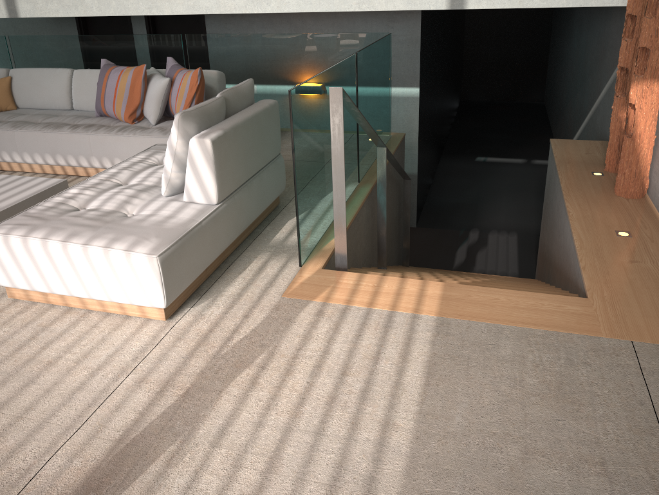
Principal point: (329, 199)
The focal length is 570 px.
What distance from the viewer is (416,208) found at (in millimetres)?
7065

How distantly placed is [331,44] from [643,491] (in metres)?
4.49

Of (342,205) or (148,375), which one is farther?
(342,205)

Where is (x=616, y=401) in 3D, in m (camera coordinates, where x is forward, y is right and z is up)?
(2.10, 1.06, -0.74)

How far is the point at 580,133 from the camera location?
23.9ft

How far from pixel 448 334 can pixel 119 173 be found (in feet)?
7.22

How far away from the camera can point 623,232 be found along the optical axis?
3.39 meters

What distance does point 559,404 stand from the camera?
82.5 inches

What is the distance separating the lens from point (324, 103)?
3.34m

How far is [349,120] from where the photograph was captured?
155 inches

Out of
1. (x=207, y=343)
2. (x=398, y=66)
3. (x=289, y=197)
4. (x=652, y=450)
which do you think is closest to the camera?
(x=652, y=450)

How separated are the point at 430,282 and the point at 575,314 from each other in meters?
0.70

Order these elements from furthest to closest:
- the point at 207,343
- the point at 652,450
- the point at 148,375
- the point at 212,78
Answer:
the point at 212,78, the point at 207,343, the point at 148,375, the point at 652,450

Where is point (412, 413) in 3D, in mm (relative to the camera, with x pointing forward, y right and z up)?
(2080, 302, -781)

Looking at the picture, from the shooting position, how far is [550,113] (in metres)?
11.7

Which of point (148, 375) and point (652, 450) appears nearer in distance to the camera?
point (652, 450)

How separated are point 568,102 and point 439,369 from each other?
758cm

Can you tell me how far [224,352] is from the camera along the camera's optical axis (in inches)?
96.8

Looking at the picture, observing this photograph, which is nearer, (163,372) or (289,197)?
(163,372)

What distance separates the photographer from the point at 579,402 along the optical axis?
2101 mm

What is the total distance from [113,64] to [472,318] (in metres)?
3.86

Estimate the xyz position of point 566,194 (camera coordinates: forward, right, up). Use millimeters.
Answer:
(3996, 1662, 33)

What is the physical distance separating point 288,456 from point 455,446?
0.57 m
